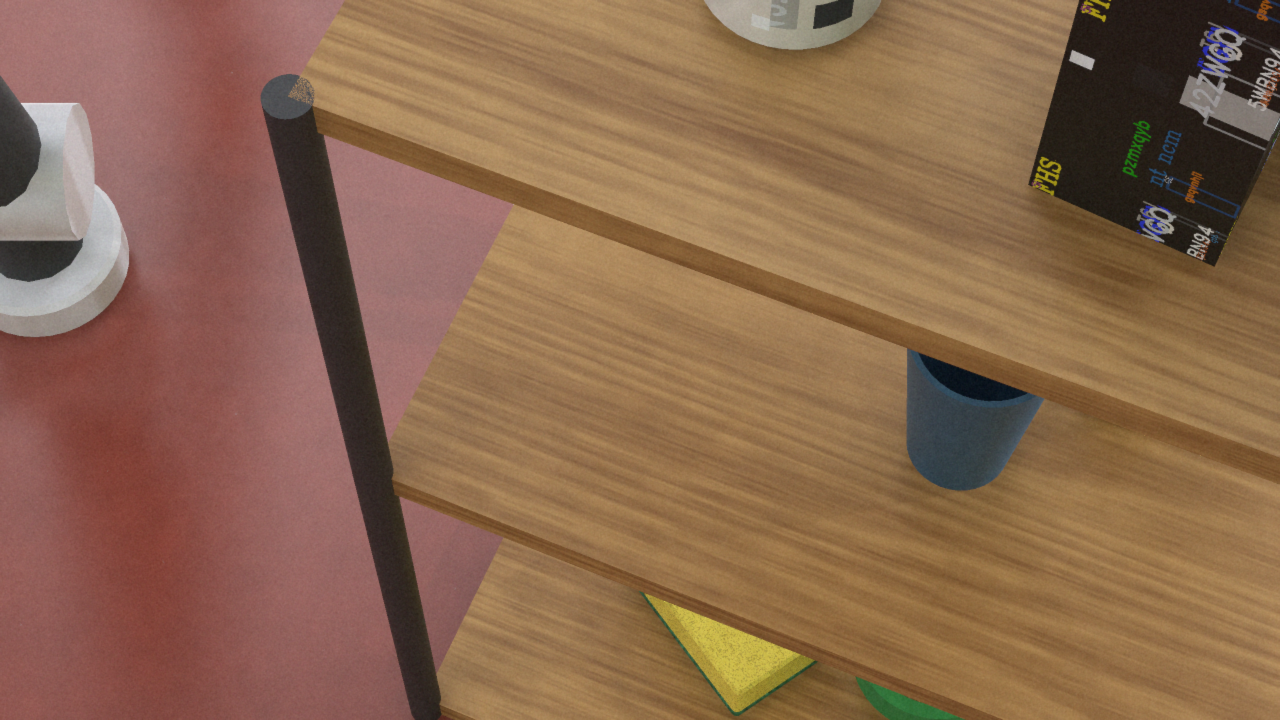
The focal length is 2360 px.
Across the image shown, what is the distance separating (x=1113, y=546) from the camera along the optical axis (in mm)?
1084

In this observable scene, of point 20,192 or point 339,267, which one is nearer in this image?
point 339,267

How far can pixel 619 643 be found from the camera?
4.559 feet

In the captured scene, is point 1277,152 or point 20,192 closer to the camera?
point 1277,152

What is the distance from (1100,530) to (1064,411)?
62 millimetres

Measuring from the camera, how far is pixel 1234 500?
109.5 cm

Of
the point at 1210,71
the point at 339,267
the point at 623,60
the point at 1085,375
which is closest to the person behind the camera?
the point at 1210,71

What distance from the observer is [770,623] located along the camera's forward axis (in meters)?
1.066

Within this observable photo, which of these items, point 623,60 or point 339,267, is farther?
point 339,267

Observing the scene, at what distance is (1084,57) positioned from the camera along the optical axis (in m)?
0.740

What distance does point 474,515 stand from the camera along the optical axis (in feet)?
3.595

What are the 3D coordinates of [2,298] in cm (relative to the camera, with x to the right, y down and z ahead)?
(-39.8, -3.8, 147.7)

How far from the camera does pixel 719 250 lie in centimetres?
80.0

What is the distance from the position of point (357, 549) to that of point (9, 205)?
290 millimetres

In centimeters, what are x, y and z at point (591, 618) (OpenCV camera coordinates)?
(-2.9, 15.3, 139.7)

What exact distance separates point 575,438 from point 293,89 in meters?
0.322

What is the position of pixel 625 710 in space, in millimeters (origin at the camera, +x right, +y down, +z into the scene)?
(-8, 203, 1370)

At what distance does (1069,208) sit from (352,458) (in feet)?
1.293

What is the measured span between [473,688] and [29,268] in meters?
0.387

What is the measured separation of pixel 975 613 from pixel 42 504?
643 mm

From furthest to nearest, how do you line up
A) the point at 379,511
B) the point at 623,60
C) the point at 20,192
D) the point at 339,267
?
the point at 20,192 > the point at 379,511 > the point at 339,267 > the point at 623,60

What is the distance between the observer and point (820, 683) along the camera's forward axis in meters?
1.378

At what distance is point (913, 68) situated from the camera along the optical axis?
835 millimetres
